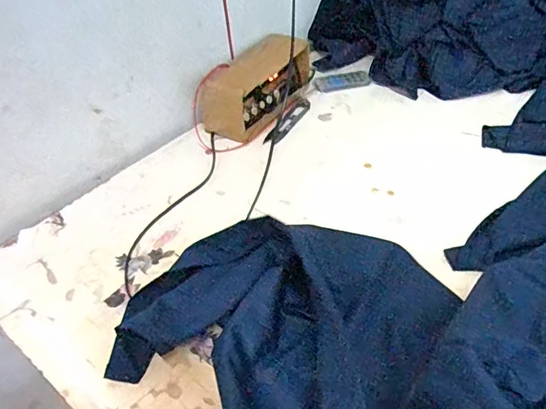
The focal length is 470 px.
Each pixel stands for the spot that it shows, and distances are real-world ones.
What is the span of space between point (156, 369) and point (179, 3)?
462mm

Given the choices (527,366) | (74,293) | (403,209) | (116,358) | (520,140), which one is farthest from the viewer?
(520,140)

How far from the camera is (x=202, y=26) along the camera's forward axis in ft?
2.16

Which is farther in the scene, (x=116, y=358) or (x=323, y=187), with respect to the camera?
(x=323, y=187)

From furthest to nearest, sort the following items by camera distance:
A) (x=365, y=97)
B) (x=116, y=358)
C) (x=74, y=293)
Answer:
(x=365, y=97) → (x=74, y=293) → (x=116, y=358)

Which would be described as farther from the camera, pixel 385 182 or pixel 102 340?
pixel 385 182

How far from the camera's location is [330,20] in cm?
81.1

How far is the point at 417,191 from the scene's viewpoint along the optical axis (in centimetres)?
56.9

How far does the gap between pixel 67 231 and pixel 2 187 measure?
84 mm

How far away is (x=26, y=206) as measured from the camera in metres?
0.56

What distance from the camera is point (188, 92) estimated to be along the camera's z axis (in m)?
0.68

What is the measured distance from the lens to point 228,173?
2.003 feet

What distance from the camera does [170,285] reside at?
0.45 metres

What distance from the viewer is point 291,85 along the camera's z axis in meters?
0.71

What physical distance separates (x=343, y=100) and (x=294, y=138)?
116 mm

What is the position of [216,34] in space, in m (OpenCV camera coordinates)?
(-0.081, -0.241, 0.675)

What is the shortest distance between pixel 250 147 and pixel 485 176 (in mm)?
299

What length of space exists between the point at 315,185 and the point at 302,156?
0.06m

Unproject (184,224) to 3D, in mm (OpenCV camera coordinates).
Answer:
(-103, 23, 554)

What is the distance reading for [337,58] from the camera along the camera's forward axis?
800 mm

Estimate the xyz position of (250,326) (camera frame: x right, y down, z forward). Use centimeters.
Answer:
(-2.0, 10.8, 41.9)

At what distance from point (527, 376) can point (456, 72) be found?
0.50m

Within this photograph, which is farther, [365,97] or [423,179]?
[365,97]
